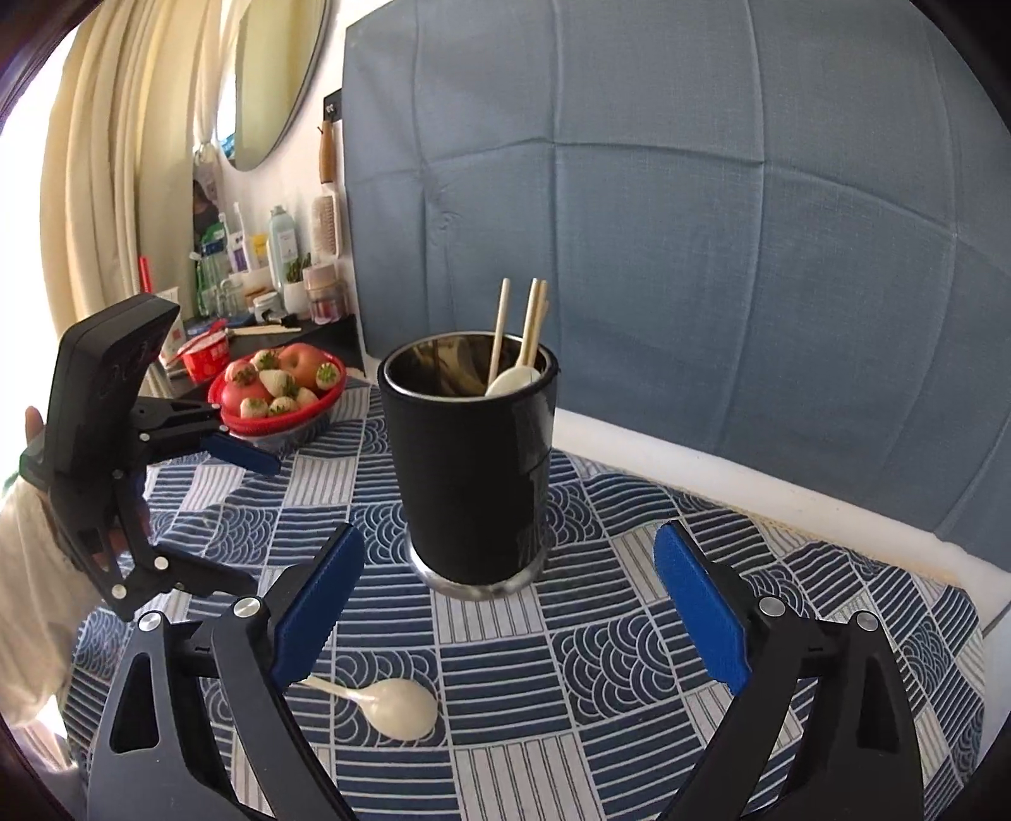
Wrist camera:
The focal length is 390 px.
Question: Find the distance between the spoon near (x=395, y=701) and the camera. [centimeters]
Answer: 17.6 centimeters.

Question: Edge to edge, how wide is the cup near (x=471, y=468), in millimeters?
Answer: 93 millimeters.

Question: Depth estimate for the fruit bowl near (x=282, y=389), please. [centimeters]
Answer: 37.1 centimeters.

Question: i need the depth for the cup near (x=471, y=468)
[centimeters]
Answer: 20.3 centimeters.

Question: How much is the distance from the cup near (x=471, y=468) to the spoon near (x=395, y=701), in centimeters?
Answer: 14.9 centimeters.

